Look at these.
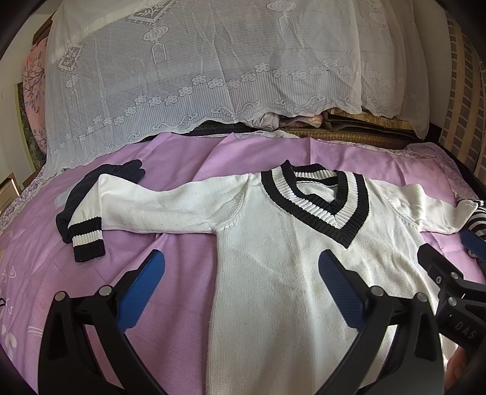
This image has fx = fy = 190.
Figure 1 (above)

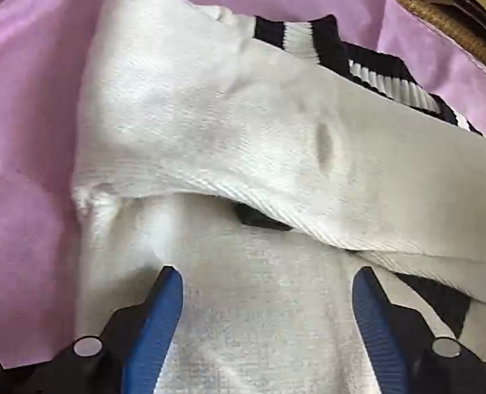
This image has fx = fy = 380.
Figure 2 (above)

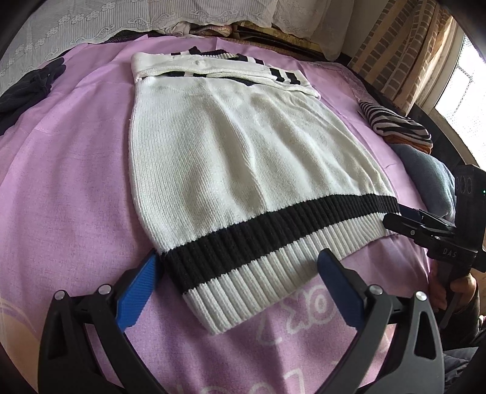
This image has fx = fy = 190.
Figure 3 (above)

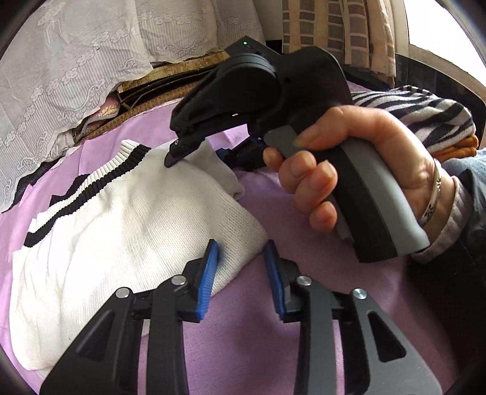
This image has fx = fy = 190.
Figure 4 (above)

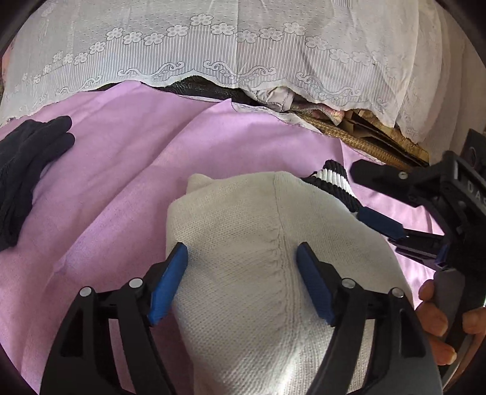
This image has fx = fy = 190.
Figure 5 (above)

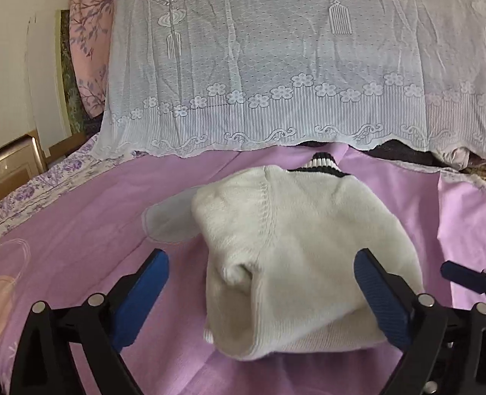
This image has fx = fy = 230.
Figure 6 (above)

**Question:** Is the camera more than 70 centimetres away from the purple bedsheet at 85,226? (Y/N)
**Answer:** N

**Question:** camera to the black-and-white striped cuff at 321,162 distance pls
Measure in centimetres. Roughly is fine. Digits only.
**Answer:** 30

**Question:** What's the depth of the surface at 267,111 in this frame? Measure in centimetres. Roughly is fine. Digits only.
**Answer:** 55

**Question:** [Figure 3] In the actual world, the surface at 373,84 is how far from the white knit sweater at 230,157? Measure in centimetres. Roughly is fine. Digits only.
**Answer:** 83

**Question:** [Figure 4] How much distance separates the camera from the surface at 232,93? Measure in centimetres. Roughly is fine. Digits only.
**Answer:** 10

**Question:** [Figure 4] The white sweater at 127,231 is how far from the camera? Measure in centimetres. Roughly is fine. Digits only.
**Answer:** 14

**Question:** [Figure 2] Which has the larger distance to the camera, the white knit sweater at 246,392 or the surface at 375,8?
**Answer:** surface at 375,8

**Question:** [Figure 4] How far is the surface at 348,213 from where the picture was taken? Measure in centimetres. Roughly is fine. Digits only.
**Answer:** 8

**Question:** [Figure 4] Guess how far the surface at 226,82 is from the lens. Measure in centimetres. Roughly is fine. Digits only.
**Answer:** 9

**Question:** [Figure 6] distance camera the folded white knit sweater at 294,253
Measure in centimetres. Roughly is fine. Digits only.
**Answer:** 16

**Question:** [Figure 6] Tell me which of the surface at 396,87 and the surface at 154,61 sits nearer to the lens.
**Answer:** surface at 396,87

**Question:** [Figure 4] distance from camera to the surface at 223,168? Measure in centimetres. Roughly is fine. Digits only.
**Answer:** 18

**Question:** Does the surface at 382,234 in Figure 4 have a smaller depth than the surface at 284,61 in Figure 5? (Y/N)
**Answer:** Y

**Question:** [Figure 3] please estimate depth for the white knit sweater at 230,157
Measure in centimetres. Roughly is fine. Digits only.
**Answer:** 15

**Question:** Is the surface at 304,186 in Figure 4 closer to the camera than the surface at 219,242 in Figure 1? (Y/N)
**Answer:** Y

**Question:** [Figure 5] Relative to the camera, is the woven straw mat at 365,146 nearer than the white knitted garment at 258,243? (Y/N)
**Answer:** N

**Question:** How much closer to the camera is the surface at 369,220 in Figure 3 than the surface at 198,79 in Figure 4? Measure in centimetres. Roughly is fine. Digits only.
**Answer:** 33

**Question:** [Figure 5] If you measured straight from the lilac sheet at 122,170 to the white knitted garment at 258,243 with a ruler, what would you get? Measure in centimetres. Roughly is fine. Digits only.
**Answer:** 17

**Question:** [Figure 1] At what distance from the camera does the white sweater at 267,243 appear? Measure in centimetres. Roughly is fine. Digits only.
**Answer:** 24

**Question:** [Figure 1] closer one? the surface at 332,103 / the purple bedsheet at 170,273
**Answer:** purple bedsheet at 170,273

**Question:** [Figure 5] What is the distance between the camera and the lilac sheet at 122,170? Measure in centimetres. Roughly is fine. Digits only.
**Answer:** 17

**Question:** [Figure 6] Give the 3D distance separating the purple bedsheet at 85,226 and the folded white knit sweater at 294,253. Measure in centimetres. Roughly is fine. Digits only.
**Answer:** 34

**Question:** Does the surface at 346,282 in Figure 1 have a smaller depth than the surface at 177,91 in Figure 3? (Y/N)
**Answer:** Y

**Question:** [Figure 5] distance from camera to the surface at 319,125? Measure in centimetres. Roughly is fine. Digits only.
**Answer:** 42

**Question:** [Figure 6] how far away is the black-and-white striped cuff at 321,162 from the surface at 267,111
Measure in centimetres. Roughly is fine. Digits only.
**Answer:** 30

